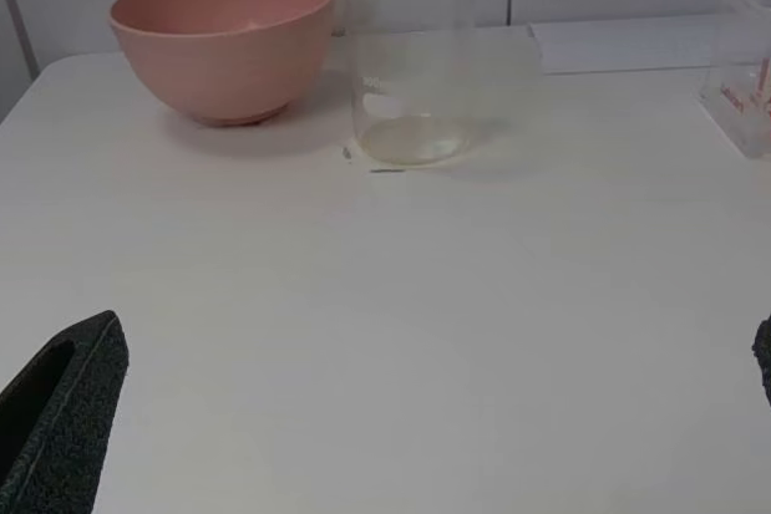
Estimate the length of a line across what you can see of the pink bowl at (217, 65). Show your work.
Physical size ≈ 12.8 cm
Edges: (120, 46), (326, 46)
Size in pixels = 326 − 120 = 206 px
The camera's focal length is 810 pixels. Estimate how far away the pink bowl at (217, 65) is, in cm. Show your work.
Depth = focal length × physical size ÷ size in pixels = 810 × 12.8 ÷ 206 = 50.3 cm
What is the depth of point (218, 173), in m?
0.49
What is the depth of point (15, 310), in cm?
39.9
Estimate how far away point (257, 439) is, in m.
0.32
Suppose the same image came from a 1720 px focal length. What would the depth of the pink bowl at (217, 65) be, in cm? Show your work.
Depth = focal length × physical size ÷ size in pixels = 1720 × 12.8 ÷ 206 = 106.9 cm
